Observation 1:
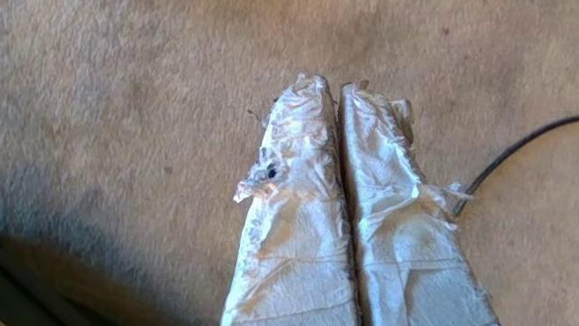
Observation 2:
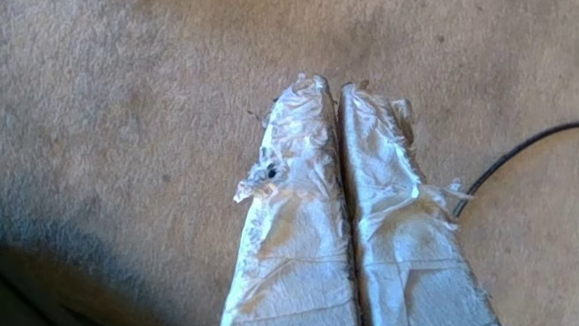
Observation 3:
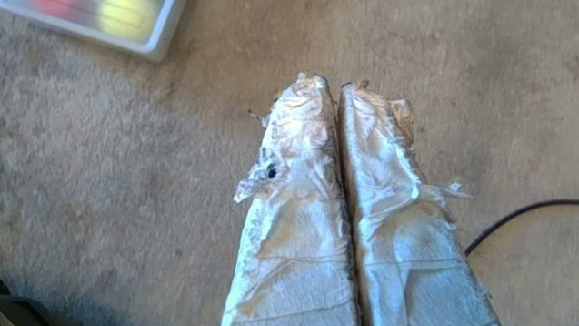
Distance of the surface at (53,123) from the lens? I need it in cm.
about 65cm

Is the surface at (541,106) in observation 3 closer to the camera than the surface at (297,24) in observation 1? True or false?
false

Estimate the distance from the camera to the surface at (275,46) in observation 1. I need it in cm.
about 55cm

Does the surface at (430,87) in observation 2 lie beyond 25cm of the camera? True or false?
true

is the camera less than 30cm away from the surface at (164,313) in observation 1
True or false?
false

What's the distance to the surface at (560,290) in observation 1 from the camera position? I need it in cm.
about 58cm

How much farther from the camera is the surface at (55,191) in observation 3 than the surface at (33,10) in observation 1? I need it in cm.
9cm

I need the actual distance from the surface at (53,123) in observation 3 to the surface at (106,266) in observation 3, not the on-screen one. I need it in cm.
about 17cm

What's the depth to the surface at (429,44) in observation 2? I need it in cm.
about 56cm

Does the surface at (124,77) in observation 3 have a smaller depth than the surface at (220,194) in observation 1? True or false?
false

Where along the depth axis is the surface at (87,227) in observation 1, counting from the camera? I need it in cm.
about 58cm

